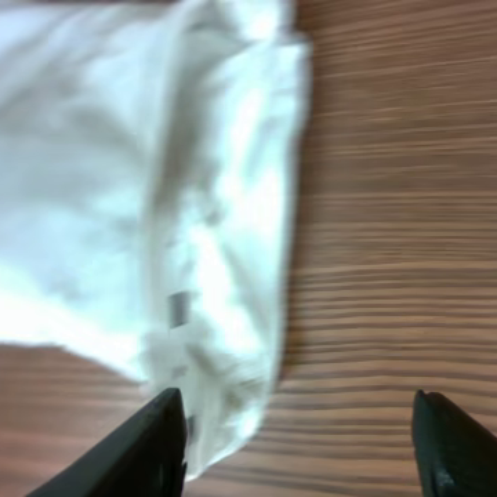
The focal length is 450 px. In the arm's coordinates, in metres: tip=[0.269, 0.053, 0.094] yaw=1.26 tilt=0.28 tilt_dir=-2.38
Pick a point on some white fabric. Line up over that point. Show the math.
White fabric: pixel (84, 124)
Where the gripper would land: (370, 258)
Offset right in the image: about -0.135 m
Offset up in the image: about 0.054 m
Image right, in the arm's axes = (cos(yaw), sin(yaw)) = (cos(1.26), sin(1.26)) = (0.306, 0.952)
Image up, in the arm's axes = (-sin(yaw), cos(yaw)) = (-0.952, 0.306)
Move = offset right * image right + offset up * image up = -0.135 * (0.306, 0.952) + 0.054 * (-0.952, 0.306) = (-0.093, -0.112) m
New position = tip + move = (0.269, 0.053) + (-0.093, -0.112) = (0.176, -0.059) m
Length of the move = sqrt((-0.093)^2 + (-0.112)^2) = 0.146 m
Lined up to begin with (within 0.02 m)? 0.146 >= 0.02, so no
